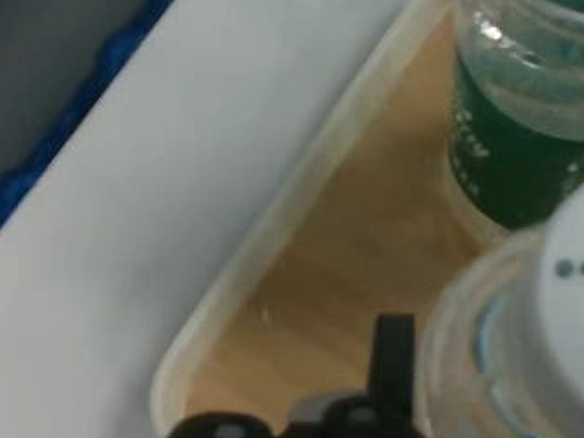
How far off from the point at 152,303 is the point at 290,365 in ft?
0.155

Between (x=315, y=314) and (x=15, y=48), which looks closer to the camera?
(x=315, y=314)

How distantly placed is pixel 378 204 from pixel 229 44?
3.11 inches

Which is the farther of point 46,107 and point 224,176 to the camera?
point 46,107

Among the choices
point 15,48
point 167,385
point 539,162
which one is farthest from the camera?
point 15,48

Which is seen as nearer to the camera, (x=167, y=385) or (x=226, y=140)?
(x=167, y=385)

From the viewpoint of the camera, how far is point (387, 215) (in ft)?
1.097

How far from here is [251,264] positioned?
1.075 ft

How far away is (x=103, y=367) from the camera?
1.084 ft

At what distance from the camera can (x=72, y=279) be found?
1.125ft

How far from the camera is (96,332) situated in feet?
1.099

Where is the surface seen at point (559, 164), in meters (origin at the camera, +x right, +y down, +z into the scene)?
(0.063, -0.013, 0.256)

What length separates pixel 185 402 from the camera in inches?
12.57

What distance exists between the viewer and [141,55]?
1.223ft

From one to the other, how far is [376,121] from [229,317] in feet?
0.254

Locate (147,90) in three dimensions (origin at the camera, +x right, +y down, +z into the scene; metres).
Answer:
(-0.047, -0.042, 0.367)

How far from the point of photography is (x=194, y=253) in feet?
1.119

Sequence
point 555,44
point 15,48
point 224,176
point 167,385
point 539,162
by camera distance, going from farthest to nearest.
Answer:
1. point 15,48
2. point 224,176
3. point 167,385
4. point 539,162
5. point 555,44

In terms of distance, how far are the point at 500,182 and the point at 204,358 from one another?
0.338 feet

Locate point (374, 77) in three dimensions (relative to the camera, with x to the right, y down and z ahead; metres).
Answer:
(0.026, -0.044, 0.344)

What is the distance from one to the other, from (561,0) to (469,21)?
2.9 centimetres

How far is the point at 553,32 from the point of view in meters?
0.218

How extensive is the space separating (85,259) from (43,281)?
0.014 m
